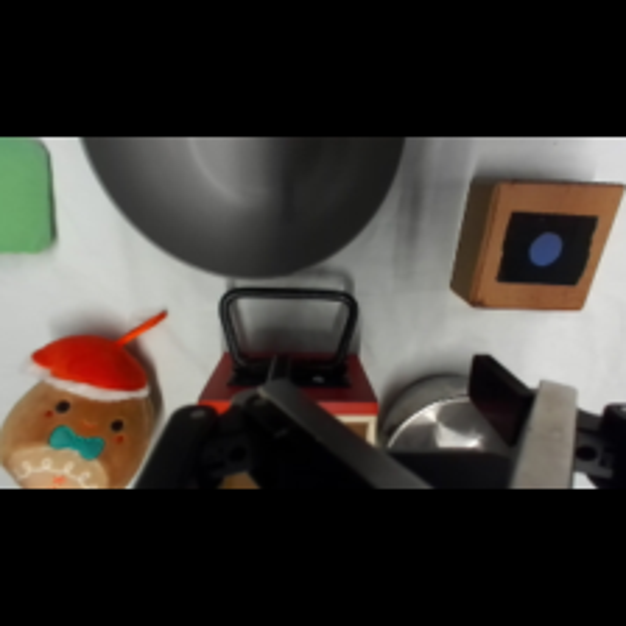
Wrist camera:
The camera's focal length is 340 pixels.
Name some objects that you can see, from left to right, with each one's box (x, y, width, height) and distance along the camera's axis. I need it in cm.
green cloth: [0, 137, 53, 117], 22.9 cm
gingerbread man plush toy: [0, 313, 165, 176], 24.4 cm
silver metal bowl: [84, 137, 321, 140], 24.7 cm
silver metal bowl: [383, 374, 128, 82], 32.6 cm
brown wooden box: [453, 182, 170, 128], 22.8 cm

